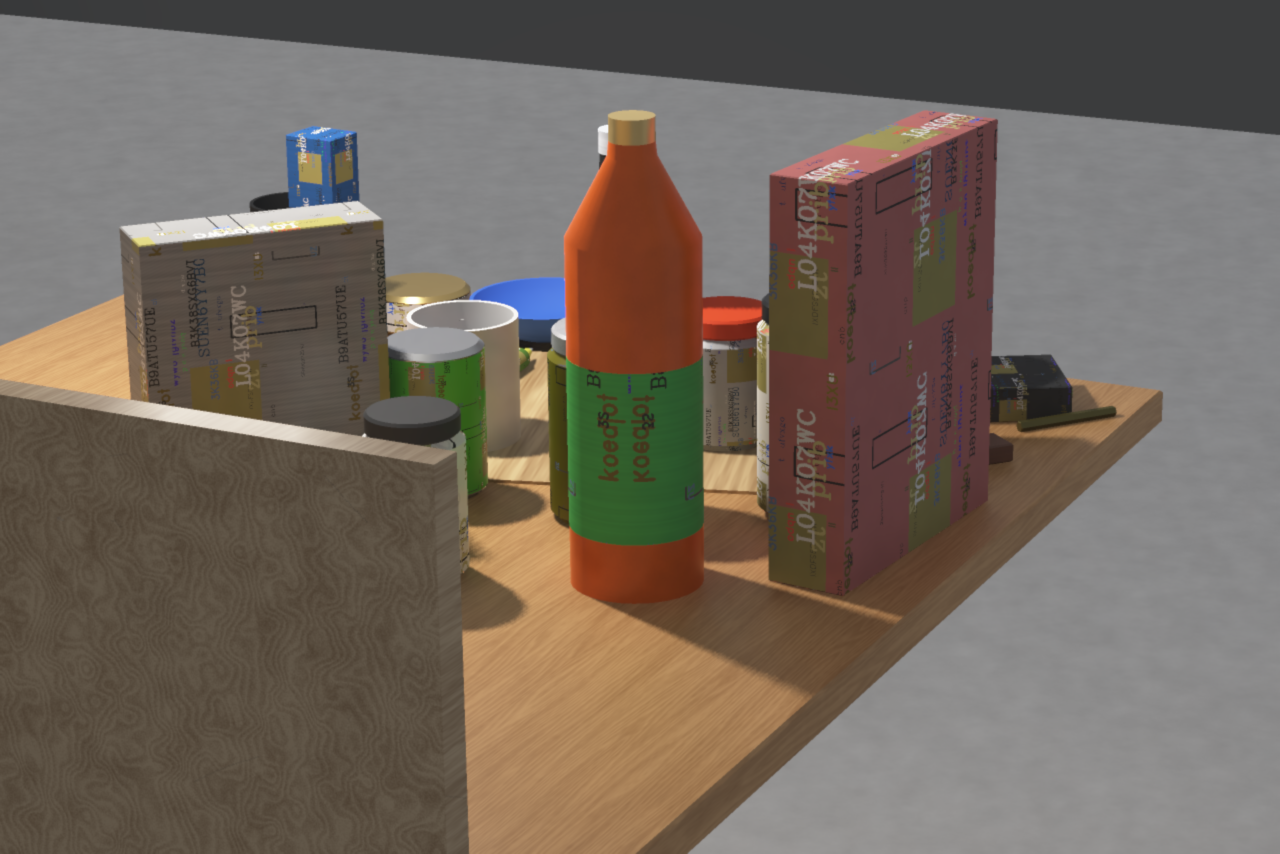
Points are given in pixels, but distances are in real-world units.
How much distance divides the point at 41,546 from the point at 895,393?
698 mm

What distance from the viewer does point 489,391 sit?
2250 mm

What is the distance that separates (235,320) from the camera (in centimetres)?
206.2

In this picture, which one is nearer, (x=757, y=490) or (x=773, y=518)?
(x=773, y=518)

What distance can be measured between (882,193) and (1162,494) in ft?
8.81

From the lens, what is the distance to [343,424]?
211.4cm

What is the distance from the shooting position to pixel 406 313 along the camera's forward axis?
2.54 meters

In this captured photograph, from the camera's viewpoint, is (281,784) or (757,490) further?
(757,490)

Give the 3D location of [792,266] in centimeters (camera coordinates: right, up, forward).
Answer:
(9.6, 10.1, 193.9)

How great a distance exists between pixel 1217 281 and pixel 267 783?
438.3cm

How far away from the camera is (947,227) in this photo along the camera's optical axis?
203.1 centimetres

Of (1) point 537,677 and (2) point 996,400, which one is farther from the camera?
(2) point 996,400

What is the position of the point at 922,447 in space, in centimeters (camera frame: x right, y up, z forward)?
(18.9, -1.4, 205.2)

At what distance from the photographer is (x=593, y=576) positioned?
6.511 ft

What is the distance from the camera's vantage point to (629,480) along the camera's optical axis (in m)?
1.95

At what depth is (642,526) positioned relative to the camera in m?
1.96

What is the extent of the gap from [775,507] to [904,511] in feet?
0.33

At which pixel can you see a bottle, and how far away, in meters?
(634, 378), 1.932 meters
